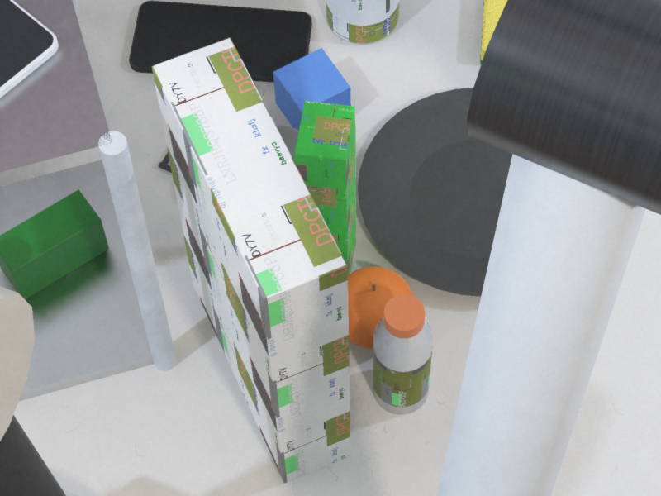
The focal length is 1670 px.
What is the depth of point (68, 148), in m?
1.067
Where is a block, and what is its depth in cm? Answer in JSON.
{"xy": [309, 85], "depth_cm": 142.3}
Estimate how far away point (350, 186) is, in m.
1.277
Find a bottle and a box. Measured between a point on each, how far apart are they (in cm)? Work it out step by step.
Bottle: pixel (401, 356), depth ≈ 123.8 cm
Box: pixel (330, 168), depth ≈ 121.8 cm
Difference in the image plane ≈ 14.9 cm
Depth difference = 123.8 − 121.8 = 2.0 cm
Straight-line distance = √(difference in the image plane² + depth difference²) = √(14.9² + 2.0²) = 15.0 cm
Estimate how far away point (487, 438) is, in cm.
80.0
